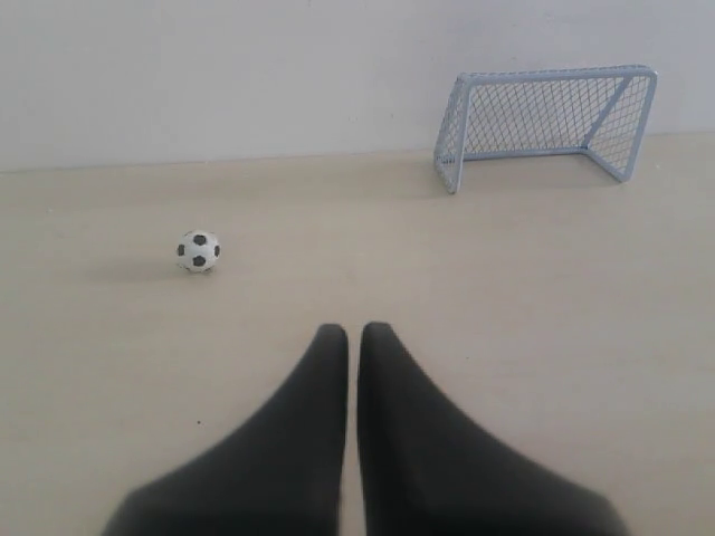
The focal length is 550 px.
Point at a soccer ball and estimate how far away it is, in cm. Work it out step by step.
Pixel: (197, 250)
Edges: (177, 251), (219, 251)
Size in the image = 219 - 177 = 42 px
Actual size ≈ 3.5 cm
Depth = focal length · actual size / size in the image = 550 · 3.5 / 42 = 45.8 cm
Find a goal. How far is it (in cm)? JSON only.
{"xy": [589, 112], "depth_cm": 67.6}
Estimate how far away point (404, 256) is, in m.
0.497
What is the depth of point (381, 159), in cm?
69.3
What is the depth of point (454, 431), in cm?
7.4
